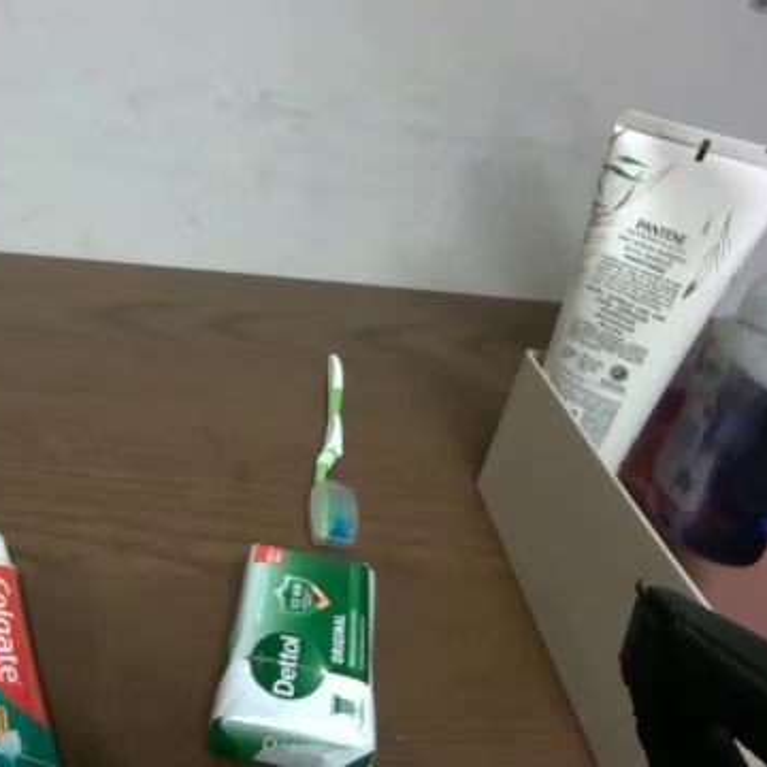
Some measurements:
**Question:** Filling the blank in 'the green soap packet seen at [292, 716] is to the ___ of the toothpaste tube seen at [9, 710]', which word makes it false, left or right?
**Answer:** left

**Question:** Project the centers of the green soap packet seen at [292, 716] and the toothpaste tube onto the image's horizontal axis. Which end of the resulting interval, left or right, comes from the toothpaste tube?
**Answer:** left

